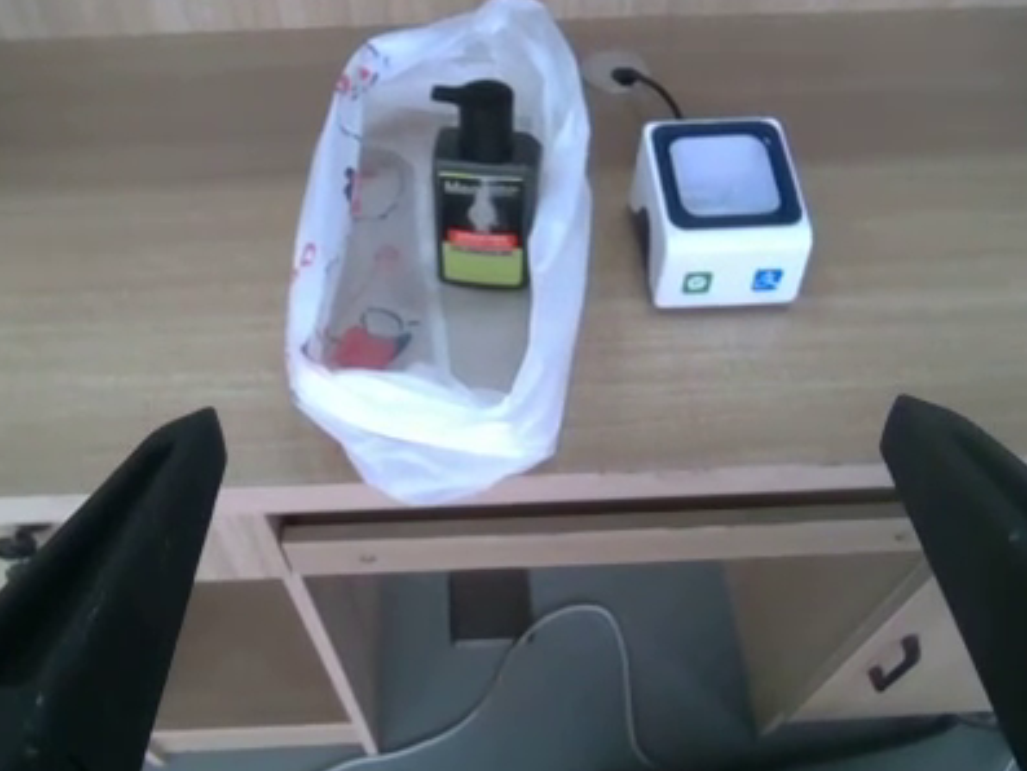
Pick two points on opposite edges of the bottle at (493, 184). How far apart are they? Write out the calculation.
Physical size ≈ 6.1 cm
Opposite edges: (433, 184), (536, 184)
Size in the image = 536 − 433 = 103 px
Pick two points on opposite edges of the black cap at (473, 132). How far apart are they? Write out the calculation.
Physical size ≈ 4.0 cm
Opposite edges: (473, 84), (473, 159)
Size in the image = 159 − 84 = 75 px
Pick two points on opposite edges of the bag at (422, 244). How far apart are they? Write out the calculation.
Physical size ≈ 16.0 cm
Opposite edges: (299, 231), (585, 263)
Size in the image = √((585 − 299)² + (263 − 231)²) = 288 px
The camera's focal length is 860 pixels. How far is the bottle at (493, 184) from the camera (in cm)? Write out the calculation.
Distance from the camera = focal length × physical size / size in the image = 860 × 6.1 / 103 = 50.9 cm
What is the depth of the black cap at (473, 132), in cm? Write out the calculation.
Distance from the camera = focal length × physical size / size in the image = 860 × 4.0 / 75 = 45.9 cm
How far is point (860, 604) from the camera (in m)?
0.803
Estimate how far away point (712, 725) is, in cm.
112.3
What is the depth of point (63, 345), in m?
0.550
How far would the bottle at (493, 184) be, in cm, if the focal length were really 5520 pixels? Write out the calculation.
Distance from the camera = focal length × physical size / size in the image = 5520 × 6.1 / 103 = 326.9 cm
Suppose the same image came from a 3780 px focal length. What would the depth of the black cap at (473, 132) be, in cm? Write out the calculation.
Distance from the camera = focal length × physical size / size in the image = 3780 × 4.0 / 75 = 201.6 cm
